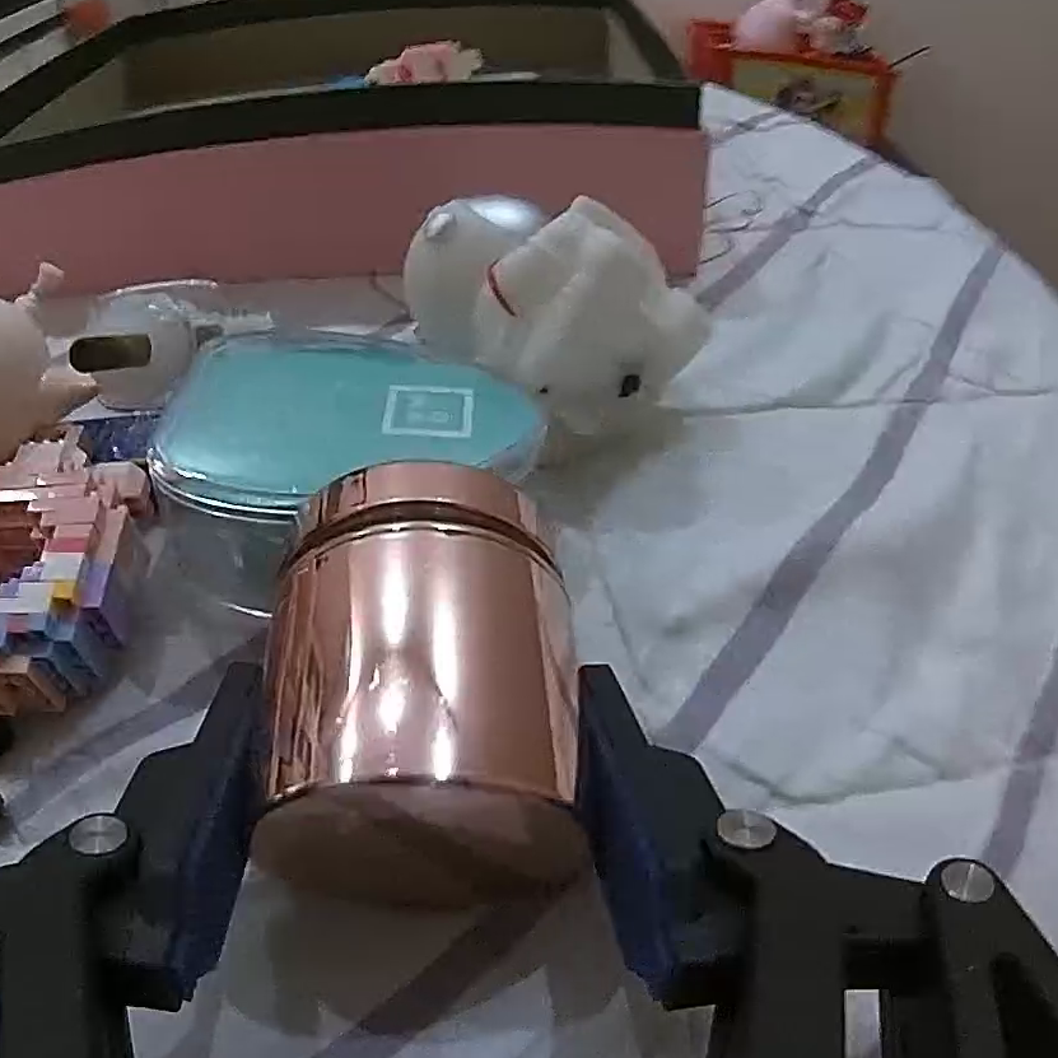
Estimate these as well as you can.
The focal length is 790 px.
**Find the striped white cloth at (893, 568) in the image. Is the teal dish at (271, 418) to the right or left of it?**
left

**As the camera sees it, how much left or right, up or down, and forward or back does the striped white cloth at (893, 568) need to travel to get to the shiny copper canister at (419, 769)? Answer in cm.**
left: 9.4 centimeters; down: 1.5 centimeters; back: 5.1 centimeters

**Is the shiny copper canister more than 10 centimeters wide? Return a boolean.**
false

